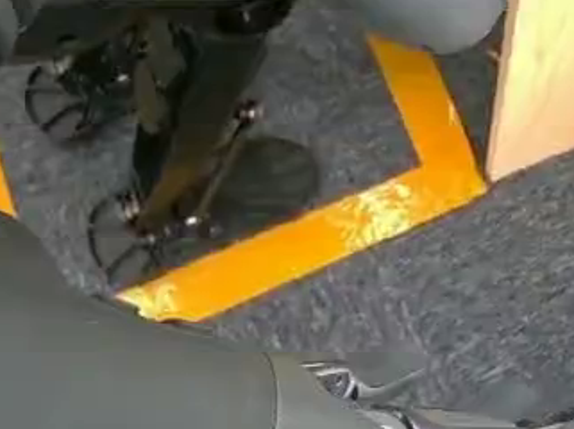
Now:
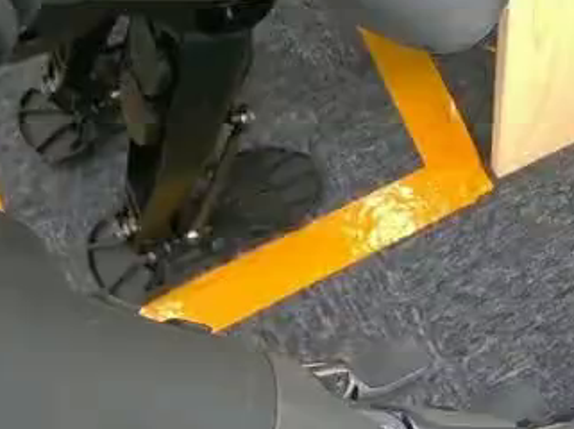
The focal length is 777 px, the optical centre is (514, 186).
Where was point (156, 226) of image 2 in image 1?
[158, 210]
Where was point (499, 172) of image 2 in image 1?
[493, 175]
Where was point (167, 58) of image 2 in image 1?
[183, 54]
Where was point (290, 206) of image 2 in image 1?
[288, 197]
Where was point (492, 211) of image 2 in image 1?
[484, 213]
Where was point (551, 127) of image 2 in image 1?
[547, 134]
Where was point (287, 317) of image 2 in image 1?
[279, 305]
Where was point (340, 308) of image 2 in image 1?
[332, 299]
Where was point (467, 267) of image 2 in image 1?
[458, 266]
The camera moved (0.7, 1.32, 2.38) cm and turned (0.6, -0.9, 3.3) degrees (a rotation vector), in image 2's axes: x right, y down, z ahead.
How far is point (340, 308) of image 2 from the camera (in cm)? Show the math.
Same point in image 1: (332, 299)
Lens distortion: small
Without the rotation = (332, 299) rotated by (-0.6, 0.9, -3.3) degrees = (352, 317)
Parallax in x = 352 − 340 = 12 px
Pixels from centre = 352 − 514 = -162 px
Depth = (focal length × move right − pixels from centre × move ahead) ÷ parallax = (777 × 0.7 − (-162) × 2.38) ÷ 12 = (543.9 − (-385.56)) ÷ 12 = 929.46 ÷ 12 = 77.5 cm
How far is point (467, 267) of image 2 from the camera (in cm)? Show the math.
Same point in image 1: (458, 266)
Lens distortion: small
Without the rotation = (458, 266) rotated by (-0.6, 0.9, -3.3) degrees = (475, 277)
Parallax in y = 277 − 267 = 10 px
Pixels from centre = 277 − 186 = 91 px
Depth = (focal length × move down − pixels from centre × move ahead) ÷ parallax = (777 × 1.32 − 91 × 2.38) ÷ 10 = (1025.64 − 216.58) ÷ 10 = 809.06 ÷ 10 = 80.9 cm
